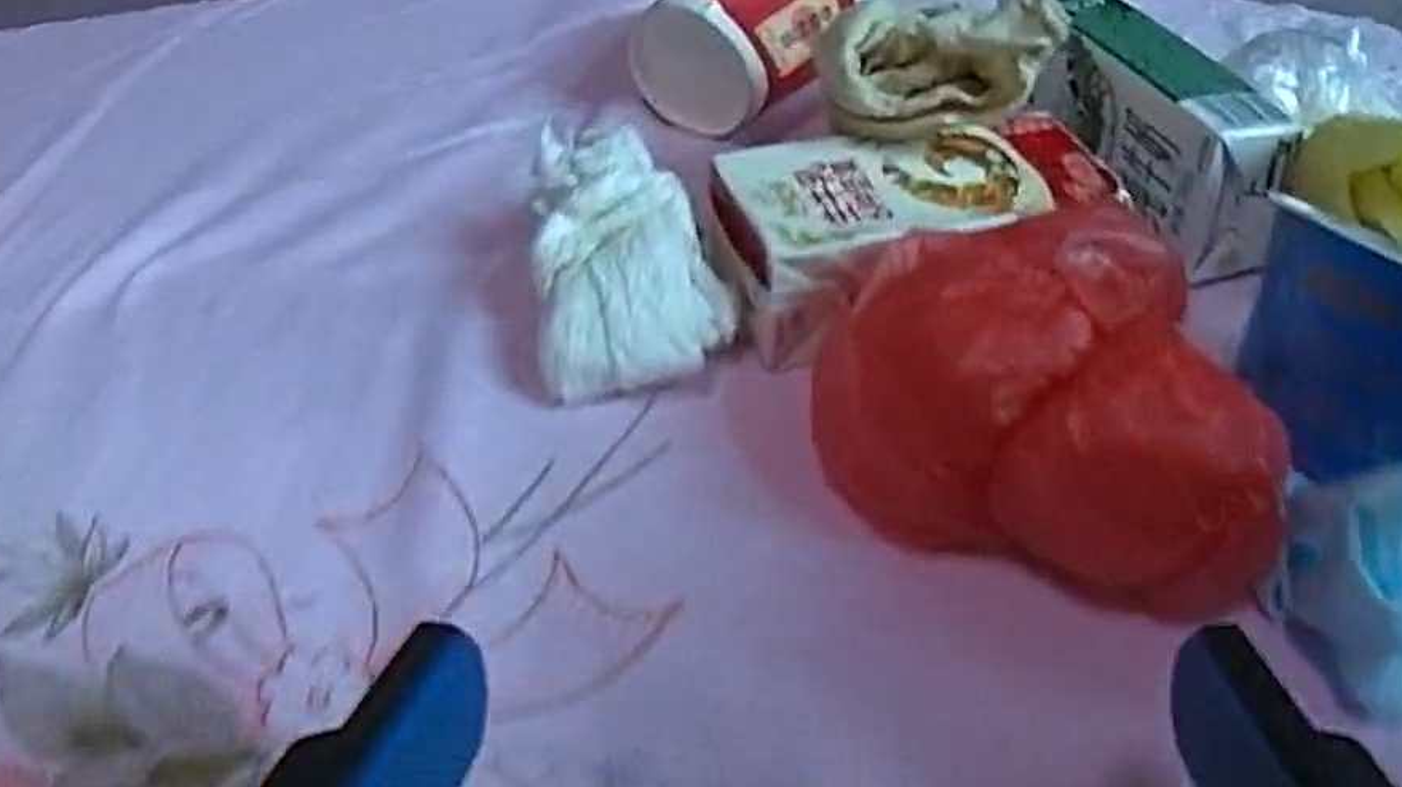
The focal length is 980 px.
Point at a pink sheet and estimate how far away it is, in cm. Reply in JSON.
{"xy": [51, 275], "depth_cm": 25.5}
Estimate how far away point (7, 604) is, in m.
0.167
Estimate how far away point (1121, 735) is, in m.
0.174
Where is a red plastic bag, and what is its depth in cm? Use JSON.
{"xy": [1041, 419], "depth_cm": 18.1}
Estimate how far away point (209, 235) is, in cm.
27.5
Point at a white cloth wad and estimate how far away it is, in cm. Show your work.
Location: (618, 283)
Endpoints: (529, 266), (701, 250)
Span in pixels = sqrt((701 - 529)**2 + (266 - 250)**2) = 173 px
Actual span ~ 4.3 cm
Depth = focal length * actual span / span in pixels = 980 * 4.3 / 173 = 24.4 cm
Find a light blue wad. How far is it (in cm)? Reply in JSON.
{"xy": [1385, 594], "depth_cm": 15.8}
